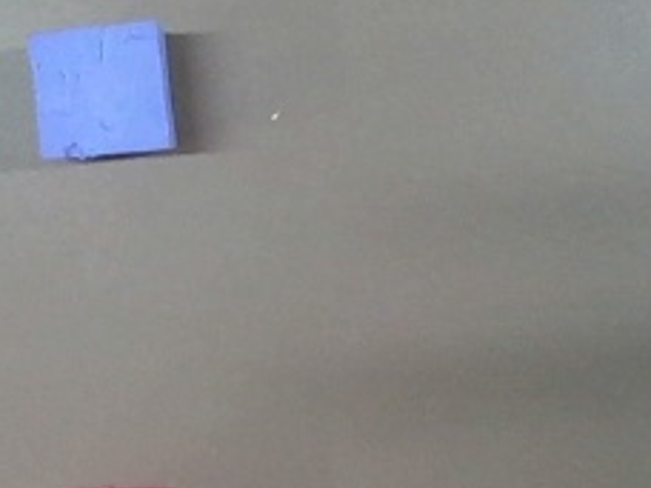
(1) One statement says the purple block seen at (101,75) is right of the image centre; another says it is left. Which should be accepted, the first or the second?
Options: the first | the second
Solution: the second
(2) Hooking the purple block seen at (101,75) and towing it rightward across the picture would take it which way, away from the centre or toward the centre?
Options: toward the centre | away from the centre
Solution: toward the centre
